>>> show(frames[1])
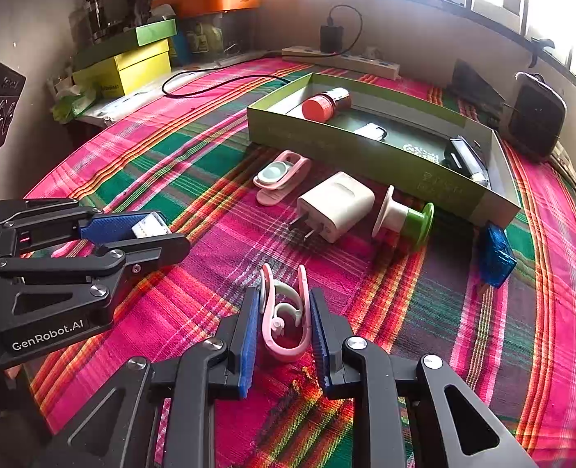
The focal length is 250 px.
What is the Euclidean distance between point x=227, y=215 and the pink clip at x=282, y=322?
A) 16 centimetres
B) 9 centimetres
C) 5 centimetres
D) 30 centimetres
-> B
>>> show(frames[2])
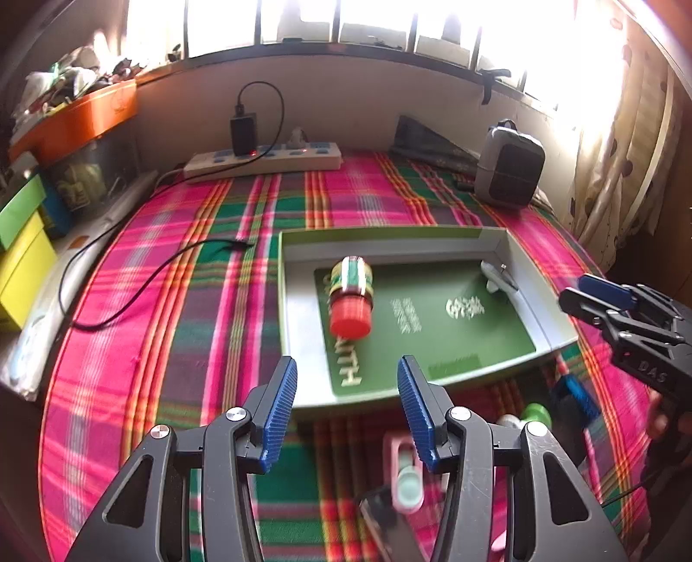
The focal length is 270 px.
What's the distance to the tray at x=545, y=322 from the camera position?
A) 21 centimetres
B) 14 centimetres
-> A
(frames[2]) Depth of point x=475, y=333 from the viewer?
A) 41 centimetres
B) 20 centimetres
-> B
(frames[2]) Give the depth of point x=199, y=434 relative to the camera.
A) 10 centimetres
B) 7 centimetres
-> B
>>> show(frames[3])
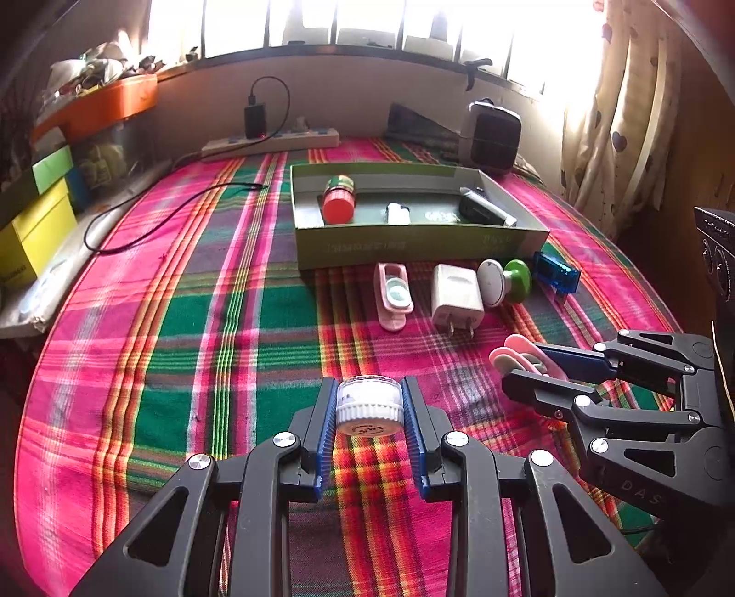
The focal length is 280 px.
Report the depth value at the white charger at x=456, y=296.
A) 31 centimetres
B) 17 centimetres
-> B
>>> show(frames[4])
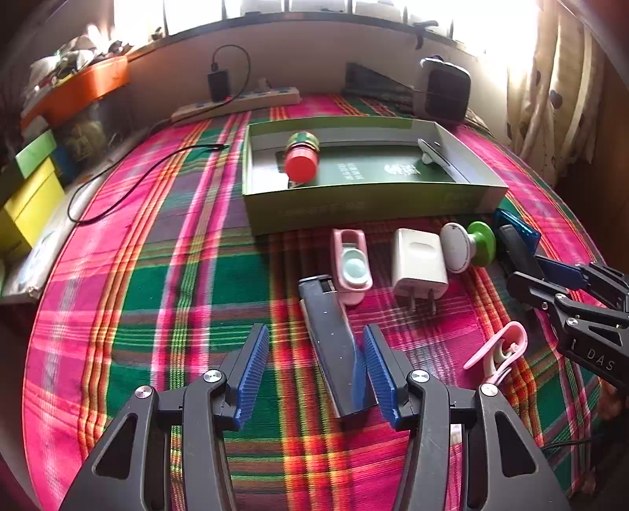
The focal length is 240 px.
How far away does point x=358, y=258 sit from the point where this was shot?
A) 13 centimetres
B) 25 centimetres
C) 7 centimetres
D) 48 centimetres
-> A
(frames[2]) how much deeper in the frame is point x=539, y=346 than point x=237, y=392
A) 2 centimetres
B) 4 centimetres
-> B
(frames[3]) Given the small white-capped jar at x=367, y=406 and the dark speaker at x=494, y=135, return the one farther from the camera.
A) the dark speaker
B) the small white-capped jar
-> A
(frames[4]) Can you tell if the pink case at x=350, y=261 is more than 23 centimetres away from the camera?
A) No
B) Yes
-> A
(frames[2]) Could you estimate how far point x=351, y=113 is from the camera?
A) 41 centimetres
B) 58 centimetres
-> A
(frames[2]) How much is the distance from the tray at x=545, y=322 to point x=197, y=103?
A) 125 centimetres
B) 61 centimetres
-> B
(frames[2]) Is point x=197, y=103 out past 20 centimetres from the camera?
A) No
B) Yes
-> B
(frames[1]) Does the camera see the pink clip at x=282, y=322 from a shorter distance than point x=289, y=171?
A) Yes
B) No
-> A
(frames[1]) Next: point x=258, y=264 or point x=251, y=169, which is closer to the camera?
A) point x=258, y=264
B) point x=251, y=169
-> A
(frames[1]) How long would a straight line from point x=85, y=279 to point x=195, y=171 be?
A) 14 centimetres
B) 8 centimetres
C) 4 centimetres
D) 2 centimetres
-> A
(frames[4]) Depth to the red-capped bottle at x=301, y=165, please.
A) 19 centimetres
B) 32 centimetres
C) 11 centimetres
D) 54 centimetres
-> A
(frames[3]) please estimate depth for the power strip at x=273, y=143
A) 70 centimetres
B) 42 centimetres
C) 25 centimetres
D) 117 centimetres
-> B
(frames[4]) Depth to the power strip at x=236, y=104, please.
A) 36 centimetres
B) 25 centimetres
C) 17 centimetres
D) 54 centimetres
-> A
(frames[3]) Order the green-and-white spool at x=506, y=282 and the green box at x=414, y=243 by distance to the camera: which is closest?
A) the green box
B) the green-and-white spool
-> B
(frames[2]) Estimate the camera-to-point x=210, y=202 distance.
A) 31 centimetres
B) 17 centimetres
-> A
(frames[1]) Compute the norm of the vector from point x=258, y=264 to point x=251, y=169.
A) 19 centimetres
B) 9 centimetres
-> B
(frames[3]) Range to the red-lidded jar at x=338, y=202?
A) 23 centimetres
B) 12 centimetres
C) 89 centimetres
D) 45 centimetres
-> A
